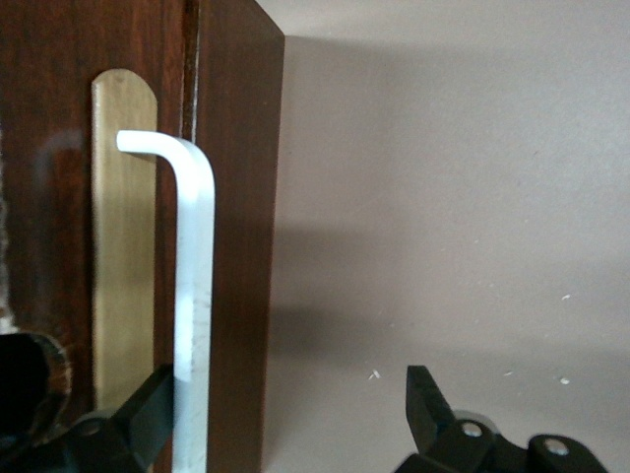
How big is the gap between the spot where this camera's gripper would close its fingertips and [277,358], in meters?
0.14

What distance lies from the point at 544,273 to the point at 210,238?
21.5 centimetres

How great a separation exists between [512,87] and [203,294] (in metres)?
0.22

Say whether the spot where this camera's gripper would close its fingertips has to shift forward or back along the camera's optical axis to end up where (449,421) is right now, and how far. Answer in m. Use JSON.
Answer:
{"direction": "back", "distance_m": 0.050}

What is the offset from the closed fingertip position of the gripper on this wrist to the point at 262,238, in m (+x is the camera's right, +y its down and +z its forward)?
(-0.029, -0.063, 0.103)

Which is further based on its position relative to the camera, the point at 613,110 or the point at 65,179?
the point at 613,110

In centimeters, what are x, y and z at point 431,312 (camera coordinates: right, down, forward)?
(7.9, 5.0, 26.4)

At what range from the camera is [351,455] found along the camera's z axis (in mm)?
292

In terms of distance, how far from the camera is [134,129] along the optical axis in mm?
133

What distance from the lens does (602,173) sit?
22.7 cm

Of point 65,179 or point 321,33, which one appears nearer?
point 65,179

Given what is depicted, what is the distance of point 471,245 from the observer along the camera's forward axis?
0.25m

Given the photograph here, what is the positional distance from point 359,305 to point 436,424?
16.6 centimetres

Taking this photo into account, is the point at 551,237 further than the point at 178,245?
Yes

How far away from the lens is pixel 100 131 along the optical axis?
4.77 inches

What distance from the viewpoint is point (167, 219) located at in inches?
6.05

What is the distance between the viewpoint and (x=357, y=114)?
0.26m

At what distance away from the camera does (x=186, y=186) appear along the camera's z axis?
121 millimetres

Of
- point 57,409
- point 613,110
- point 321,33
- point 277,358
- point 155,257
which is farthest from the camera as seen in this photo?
point 277,358

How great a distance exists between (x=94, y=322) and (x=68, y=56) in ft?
0.27

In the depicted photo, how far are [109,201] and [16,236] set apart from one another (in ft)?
0.10

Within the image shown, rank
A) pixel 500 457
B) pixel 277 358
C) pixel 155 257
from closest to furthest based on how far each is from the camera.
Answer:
pixel 500 457, pixel 155 257, pixel 277 358

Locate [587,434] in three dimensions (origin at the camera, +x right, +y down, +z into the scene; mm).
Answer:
(174, 125, 244)

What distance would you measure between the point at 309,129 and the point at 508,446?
0.742 ft

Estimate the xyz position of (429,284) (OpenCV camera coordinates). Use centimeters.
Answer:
(7.7, 3.0, 26.3)

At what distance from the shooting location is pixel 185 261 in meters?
0.12

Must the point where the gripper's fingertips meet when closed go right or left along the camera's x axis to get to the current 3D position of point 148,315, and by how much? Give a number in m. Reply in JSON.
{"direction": "left", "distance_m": 0.056}
